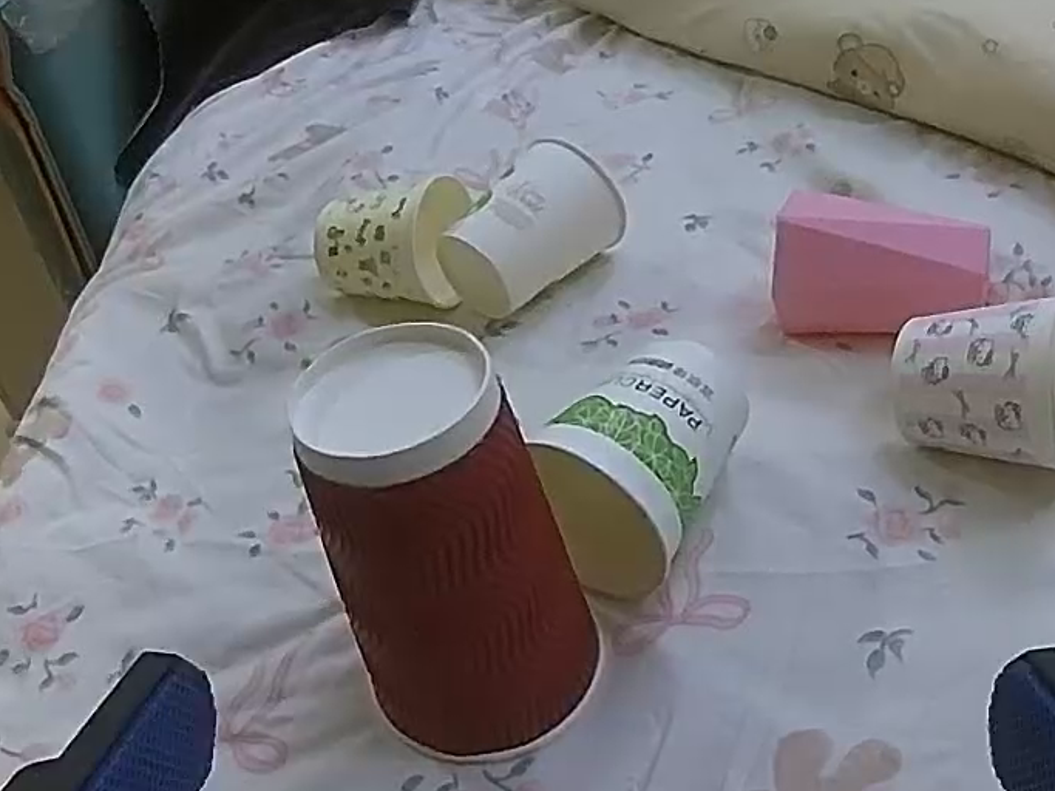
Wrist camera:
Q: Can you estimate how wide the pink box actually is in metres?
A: ~0.058 meters
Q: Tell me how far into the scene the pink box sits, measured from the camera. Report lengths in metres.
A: ~0.409 meters
